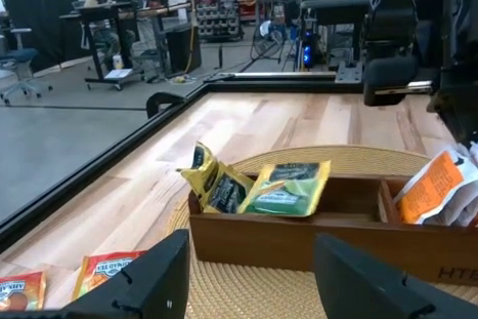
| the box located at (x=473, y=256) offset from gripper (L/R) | 17 cm to the right |
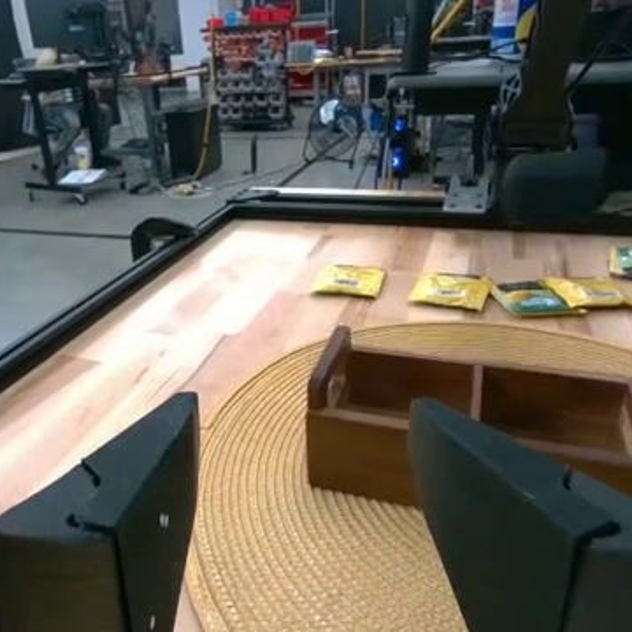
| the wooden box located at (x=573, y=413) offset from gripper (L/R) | 17 cm to the right |
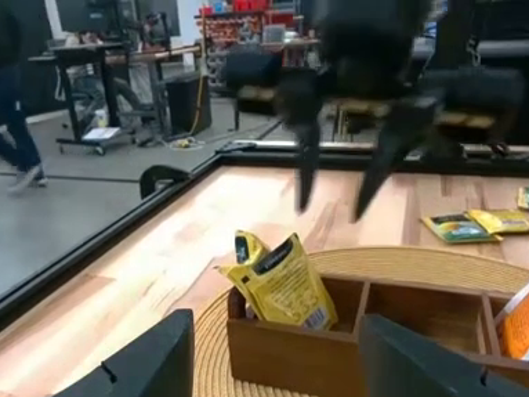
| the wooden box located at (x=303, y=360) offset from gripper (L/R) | 3 cm to the right |
